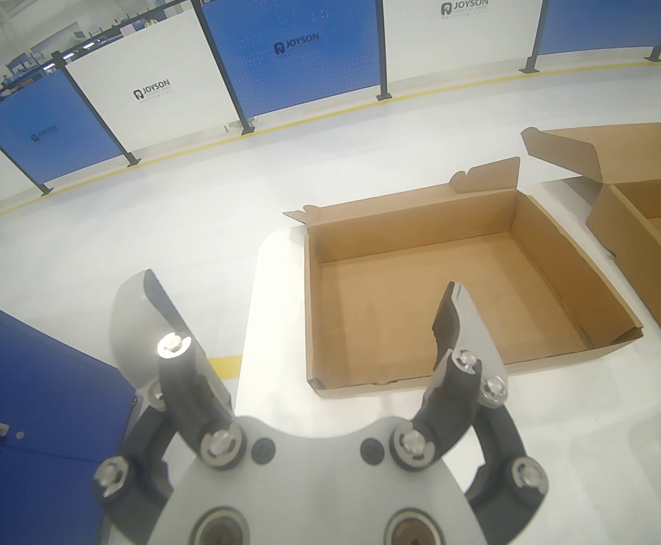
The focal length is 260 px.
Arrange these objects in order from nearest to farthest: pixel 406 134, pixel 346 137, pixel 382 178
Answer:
1. pixel 382 178
2. pixel 406 134
3. pixel 346 137

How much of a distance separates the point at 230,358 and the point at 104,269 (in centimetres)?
132.1

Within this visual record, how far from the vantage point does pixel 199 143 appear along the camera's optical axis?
9.203 feet

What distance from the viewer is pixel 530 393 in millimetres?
262

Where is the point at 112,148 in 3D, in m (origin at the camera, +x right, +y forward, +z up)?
(-2.477, 2.712, 1.417)

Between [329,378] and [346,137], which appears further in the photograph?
[346,137]

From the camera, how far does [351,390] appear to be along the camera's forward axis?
26.0cm

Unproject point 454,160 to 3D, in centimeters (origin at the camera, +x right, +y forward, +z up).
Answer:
(82.7, 172.6, 74.9)

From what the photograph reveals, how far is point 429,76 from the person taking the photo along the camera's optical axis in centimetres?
250.1

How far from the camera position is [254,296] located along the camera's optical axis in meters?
0.402

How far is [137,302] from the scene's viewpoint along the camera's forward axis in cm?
8.1

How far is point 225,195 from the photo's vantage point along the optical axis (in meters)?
1.996

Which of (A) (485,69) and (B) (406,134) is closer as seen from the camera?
(B) (406,134)

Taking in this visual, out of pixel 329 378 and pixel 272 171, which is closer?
pixel 329 378

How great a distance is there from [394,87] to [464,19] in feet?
2.574

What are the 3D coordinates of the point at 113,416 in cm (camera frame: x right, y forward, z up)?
(-81.6, 89.1, -54.2)

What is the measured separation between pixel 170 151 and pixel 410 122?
2.608 metres

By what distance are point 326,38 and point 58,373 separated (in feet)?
9.542

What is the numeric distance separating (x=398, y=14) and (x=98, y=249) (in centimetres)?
310.5

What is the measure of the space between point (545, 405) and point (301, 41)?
2944 millimetres

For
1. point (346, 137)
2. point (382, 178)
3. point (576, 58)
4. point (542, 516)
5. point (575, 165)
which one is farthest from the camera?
point (576, 58)

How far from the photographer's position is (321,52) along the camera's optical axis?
226.4cm

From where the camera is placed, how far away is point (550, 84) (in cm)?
223.2
